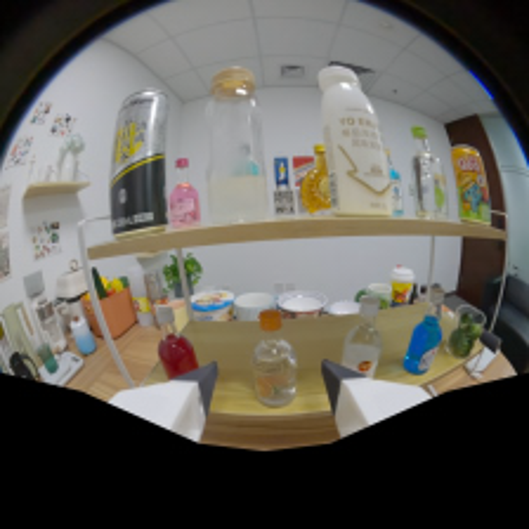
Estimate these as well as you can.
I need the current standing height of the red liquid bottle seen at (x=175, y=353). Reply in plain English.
I'd say 10 centimetres.
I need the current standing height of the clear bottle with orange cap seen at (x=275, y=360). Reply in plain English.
It stands 10 centimetres high.
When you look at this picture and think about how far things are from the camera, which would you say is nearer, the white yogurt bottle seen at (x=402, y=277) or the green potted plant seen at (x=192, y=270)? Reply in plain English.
The white yogurt bottle, I think.
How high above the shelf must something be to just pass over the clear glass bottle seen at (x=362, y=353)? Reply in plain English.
It reaches 10 centimetres.
